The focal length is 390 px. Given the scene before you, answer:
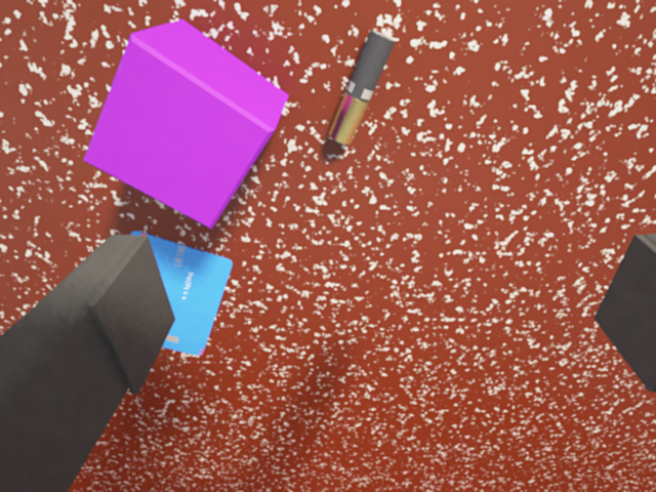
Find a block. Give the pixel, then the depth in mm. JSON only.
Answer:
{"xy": [183, 120], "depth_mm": 127}

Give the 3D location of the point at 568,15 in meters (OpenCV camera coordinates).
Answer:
(0.093, -0.089, 0.147)

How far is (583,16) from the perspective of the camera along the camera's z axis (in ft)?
0.48

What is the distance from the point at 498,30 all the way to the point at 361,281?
138 millimetres

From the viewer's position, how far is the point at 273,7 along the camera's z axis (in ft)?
0.49

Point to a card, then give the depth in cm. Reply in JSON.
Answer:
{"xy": [190, 291], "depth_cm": 23.1}

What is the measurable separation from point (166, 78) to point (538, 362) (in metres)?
0.28

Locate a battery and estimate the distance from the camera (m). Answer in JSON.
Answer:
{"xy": [361, 86], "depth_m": 0.155}

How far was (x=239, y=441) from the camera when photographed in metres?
0.33

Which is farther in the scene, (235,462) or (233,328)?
(235,462)

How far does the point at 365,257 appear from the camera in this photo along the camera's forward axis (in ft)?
0.71

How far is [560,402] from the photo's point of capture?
0.29 meters

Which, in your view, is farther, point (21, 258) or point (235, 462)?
point (235, 462)

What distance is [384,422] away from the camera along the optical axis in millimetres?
308

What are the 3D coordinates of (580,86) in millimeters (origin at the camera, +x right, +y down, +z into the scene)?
(108, -68, 162)

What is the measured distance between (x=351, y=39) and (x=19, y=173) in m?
0.17

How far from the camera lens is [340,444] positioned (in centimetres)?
32.6

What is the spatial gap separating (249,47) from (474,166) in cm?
11.2

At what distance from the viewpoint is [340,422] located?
30.8 cm
